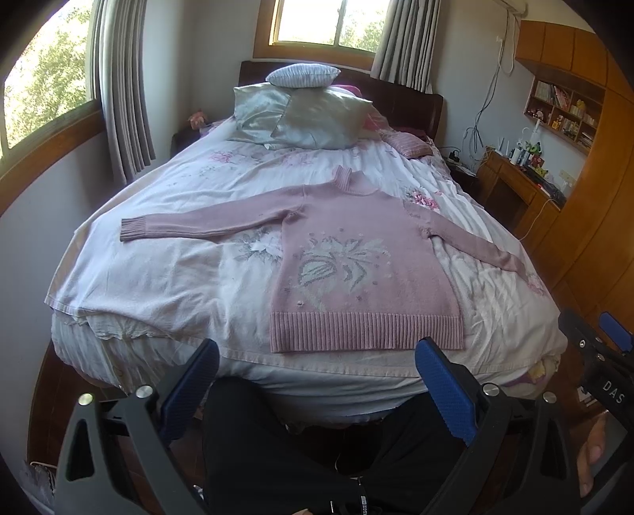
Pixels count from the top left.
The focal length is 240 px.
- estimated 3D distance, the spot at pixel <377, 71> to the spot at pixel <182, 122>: 70.6in
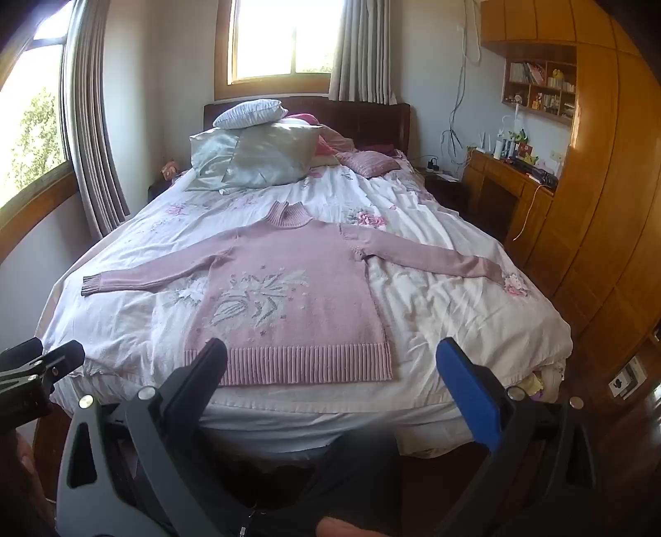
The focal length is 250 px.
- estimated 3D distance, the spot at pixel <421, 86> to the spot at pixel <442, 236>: 74.4in
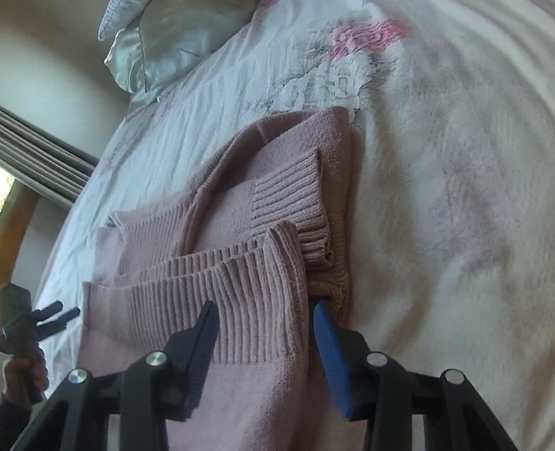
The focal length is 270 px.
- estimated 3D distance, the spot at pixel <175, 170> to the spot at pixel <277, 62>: 9.0in
